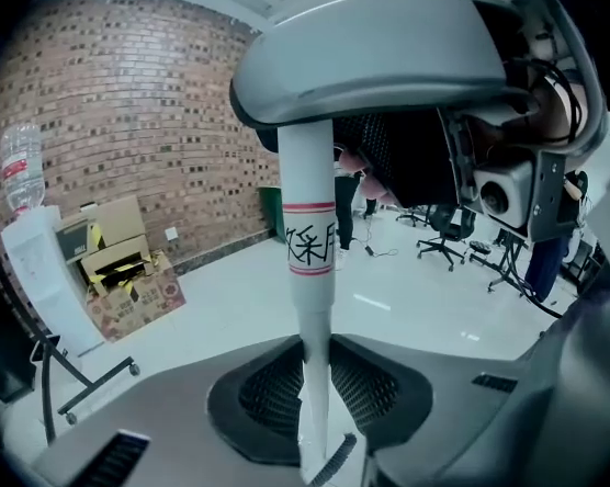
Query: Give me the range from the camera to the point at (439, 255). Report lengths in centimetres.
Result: Around 176.8 centimetres.
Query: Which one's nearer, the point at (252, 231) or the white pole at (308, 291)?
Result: It looks like the white pole at (308, 291) is nearer.
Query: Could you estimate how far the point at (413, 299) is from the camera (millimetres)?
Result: Maybe 1069 millimetres.
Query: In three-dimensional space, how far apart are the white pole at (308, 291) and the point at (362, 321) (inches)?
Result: Looks like 40.7 inches.
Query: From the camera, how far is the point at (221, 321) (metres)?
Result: 0.899 metres or so.
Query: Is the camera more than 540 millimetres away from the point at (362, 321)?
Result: yes
